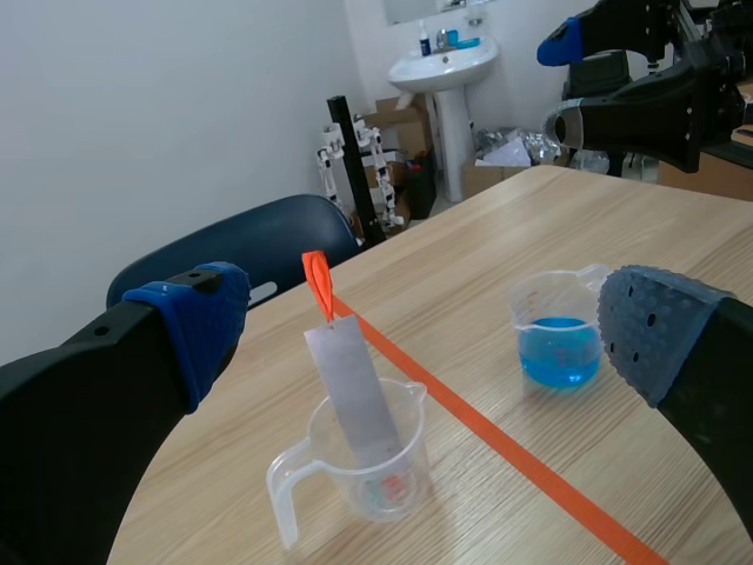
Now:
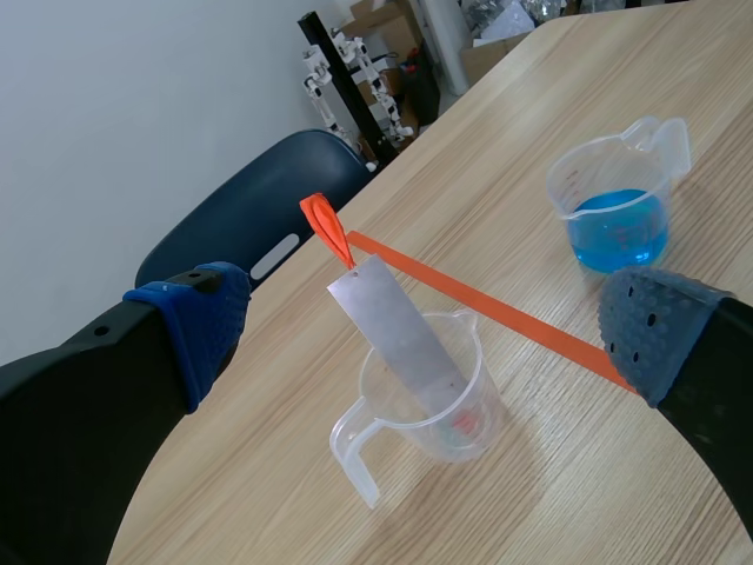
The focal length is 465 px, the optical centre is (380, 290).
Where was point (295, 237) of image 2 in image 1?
[274, 285]
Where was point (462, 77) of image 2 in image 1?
[459, 188]
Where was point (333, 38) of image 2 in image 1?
[354, 122]
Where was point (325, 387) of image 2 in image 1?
[269, 428]
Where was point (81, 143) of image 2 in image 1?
[98, 146]
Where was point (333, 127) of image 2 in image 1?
[332, 198]
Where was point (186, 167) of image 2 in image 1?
[187, 195]
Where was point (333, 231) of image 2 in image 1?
[323, 285]
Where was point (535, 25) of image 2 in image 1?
[531, 163]
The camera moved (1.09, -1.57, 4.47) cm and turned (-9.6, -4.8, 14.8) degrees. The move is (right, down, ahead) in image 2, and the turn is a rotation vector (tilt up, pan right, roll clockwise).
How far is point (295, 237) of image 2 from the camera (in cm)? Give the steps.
Match in image 1: (274, 285)
Lens distortion: small
Corrected for the turn = (274, 285) rotated by (9.6, 4.8, -14.8) degrees = (305, 230)
Disparity in x = 305 − 295 = 10 px
Pixels from centre = 305 − 380 = -75 px
Depth = (focal length × move right − pixels from centre × move ahead) / disparity = (465 × 1.09 − (-75) × 4.47) / 10 = (506.85 − (-335.25)) / 10 = 842.1 / 10 = 84.2 cm
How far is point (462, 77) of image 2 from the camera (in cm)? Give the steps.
Match in image 1: (459, 188)
Lens distortion: small
Corrected for the turn = (459, 188) rotated by (9.6, 4.8, -14.8) degrees = (464, 77)
Disparity in x = 464 − 462 = 2 px, too small to triangulate
Depth by eye ≈ 224.4 cm
